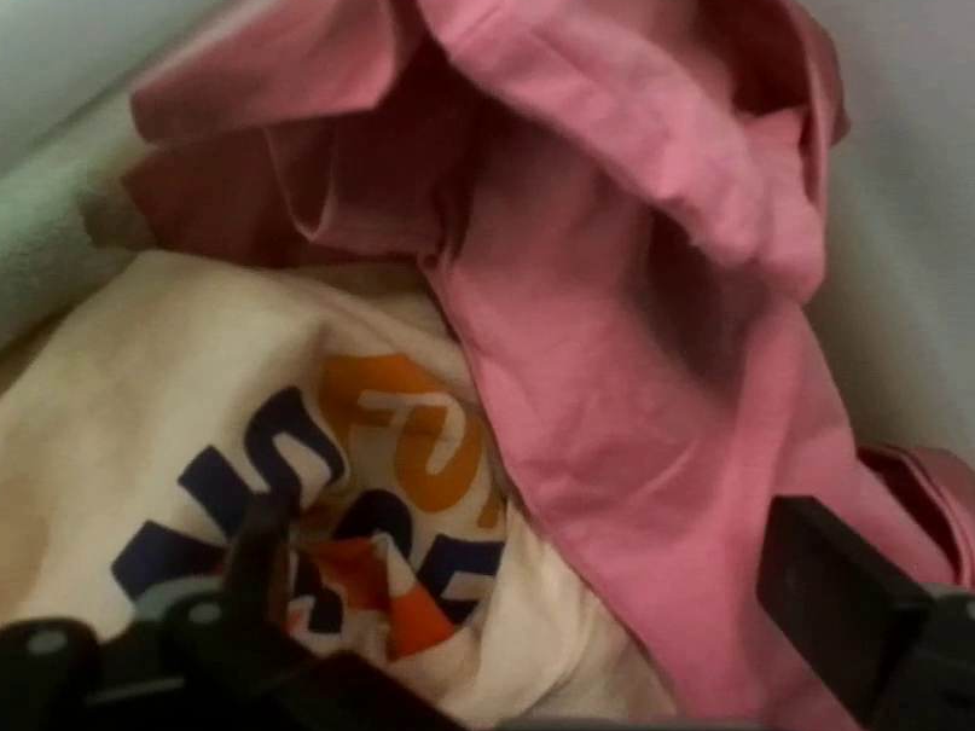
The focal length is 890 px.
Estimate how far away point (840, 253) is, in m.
0.227
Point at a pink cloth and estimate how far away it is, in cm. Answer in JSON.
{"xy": [413, 131], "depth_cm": 17.5}
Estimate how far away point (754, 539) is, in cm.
18.4
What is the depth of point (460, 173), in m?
0.185
